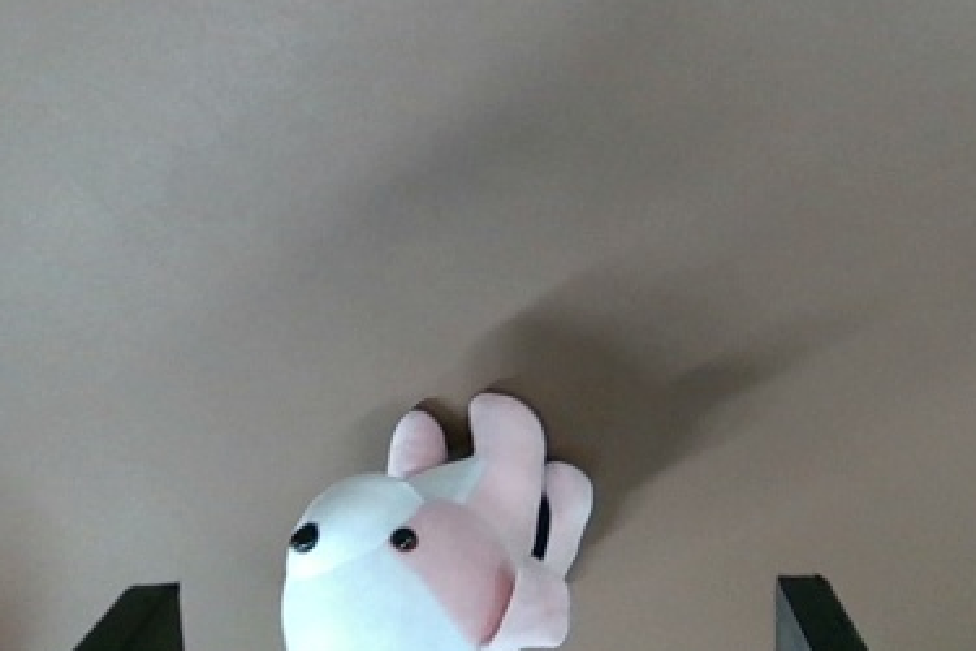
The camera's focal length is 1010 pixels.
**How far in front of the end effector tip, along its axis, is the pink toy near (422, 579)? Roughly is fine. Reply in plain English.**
Roughly 243 mm ahead of the tips.

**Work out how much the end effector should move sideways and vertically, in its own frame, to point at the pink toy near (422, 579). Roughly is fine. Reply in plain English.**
Aligning the claw with the pink toy near (422, 579) in the tool frame takes 39 mm to the left and 114 mm down.

